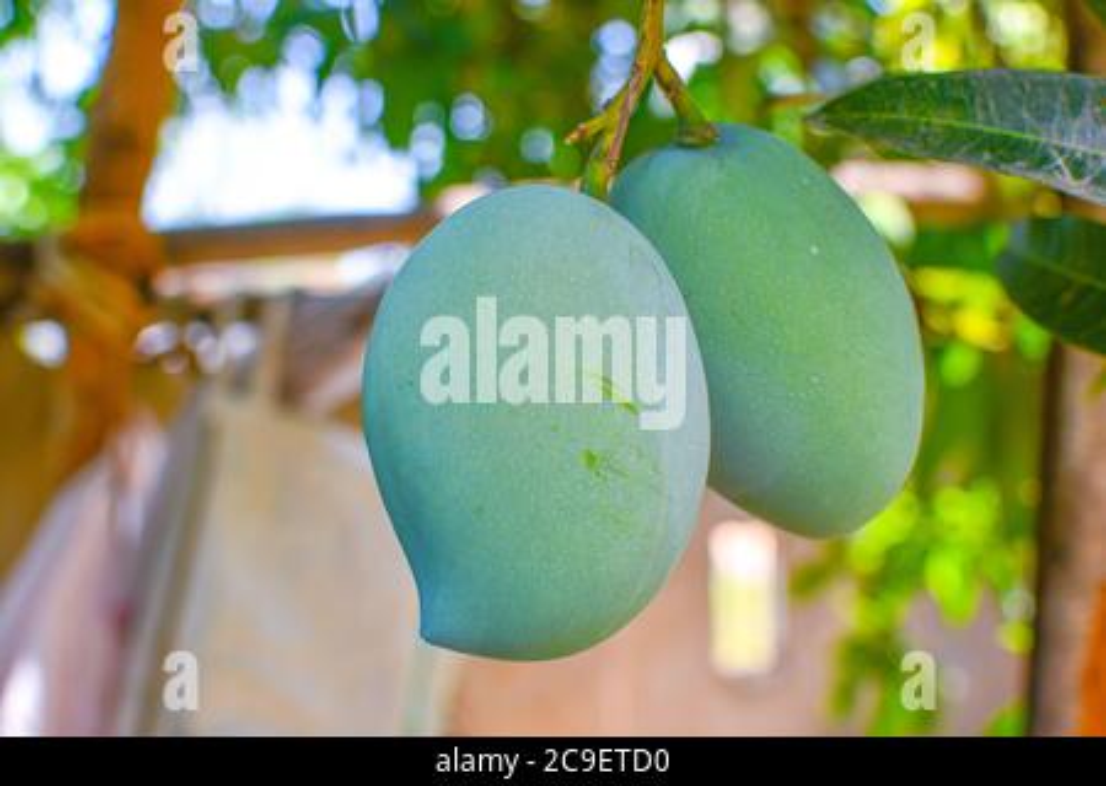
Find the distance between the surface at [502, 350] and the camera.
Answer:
63.1 centimetres
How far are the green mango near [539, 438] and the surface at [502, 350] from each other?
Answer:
2.3 centimetres
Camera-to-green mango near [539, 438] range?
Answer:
62.7 centimetres
